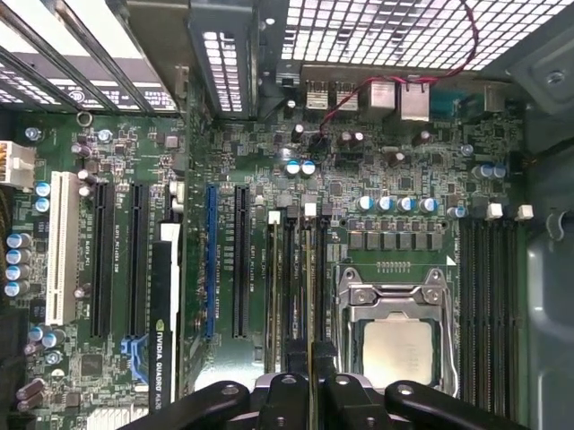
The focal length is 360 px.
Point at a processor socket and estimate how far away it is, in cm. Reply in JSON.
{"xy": [399, 345], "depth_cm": 21.5}
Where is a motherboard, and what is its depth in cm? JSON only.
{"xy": [134, 161], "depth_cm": 21.5}
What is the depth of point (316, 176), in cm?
22.3
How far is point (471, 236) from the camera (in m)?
0.226
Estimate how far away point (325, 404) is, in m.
0.114
